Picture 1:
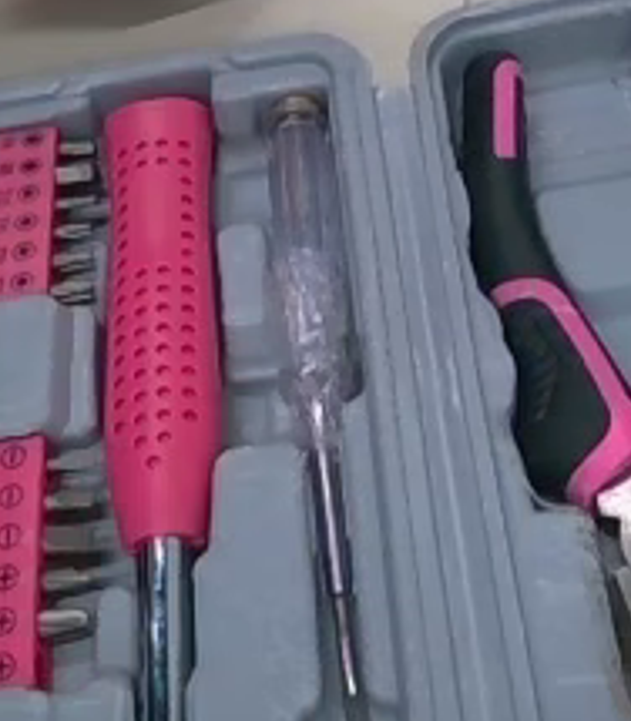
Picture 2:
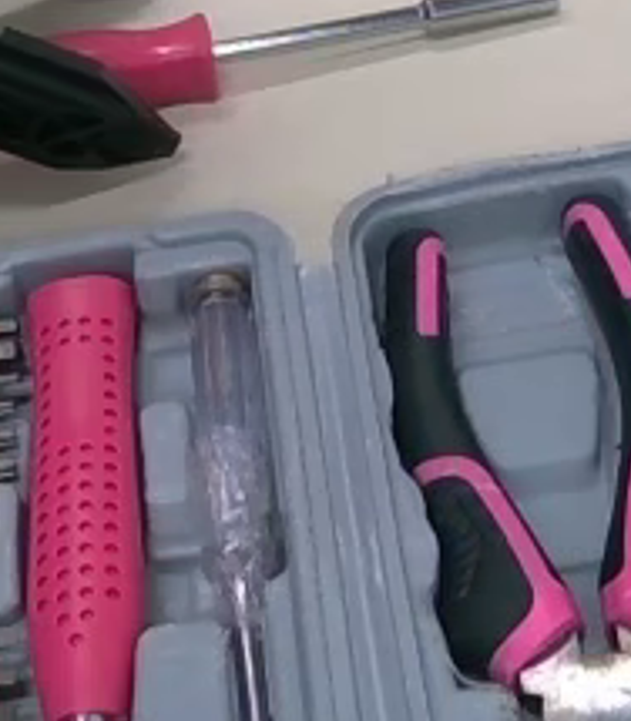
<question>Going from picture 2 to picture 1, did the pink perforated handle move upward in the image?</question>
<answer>yes</answer>
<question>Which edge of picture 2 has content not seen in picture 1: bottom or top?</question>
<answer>top</answer>
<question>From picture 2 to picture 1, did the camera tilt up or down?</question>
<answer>down</answer>
